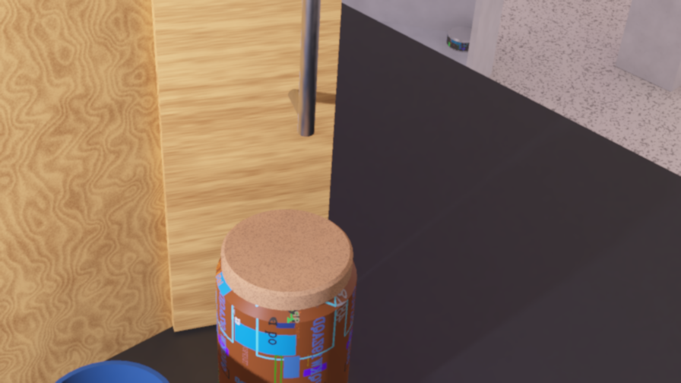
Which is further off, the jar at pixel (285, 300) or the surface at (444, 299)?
The surface at (444, 299), it's more distant.

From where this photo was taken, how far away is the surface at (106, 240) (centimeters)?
It's roughly 67.3 centimetres from the lens.

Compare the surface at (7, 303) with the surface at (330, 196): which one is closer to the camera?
I'd say the surface at (7, 303).

